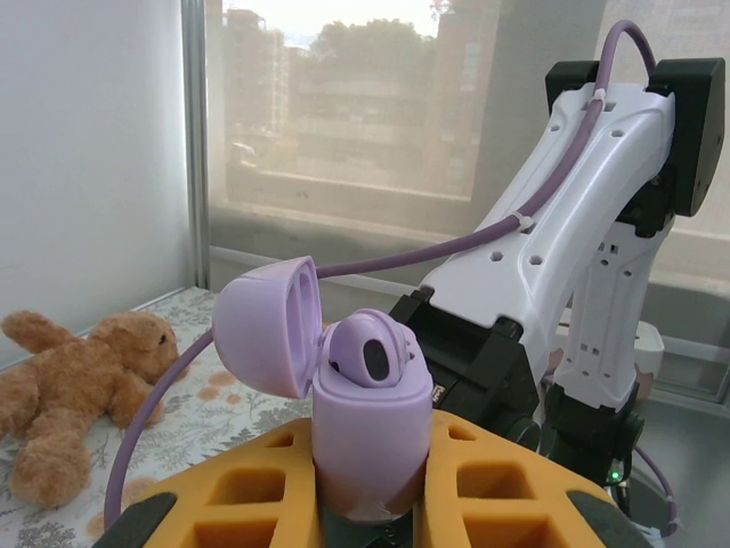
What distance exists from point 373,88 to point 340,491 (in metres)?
0.85

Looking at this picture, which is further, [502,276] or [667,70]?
[667,70]

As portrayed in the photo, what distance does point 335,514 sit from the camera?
0.06 meters

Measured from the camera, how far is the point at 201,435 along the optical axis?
544 millimetres

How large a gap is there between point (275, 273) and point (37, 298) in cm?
82.3

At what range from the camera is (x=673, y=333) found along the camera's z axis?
2.492 ft

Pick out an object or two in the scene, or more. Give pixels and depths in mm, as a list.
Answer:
- case lid [267, 330]: 70 mm
- open lilac charging case [367, 422]: 67 mm

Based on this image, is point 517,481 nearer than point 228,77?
Yes

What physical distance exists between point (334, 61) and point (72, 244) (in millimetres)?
569

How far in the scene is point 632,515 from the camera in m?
0.48

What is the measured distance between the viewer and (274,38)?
858mm

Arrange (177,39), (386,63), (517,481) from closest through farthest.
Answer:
(517,481) < (386,63) < (177,39)

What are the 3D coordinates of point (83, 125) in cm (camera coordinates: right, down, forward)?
(-45.5, -24.6, 73.3)

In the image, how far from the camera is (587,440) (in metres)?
0.45

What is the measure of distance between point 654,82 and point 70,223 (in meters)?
0.82

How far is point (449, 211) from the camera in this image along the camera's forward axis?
33.57 inches

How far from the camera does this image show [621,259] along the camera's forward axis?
1.128ft

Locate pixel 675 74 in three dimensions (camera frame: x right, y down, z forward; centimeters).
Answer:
(17.2, -10.9, 24.2)
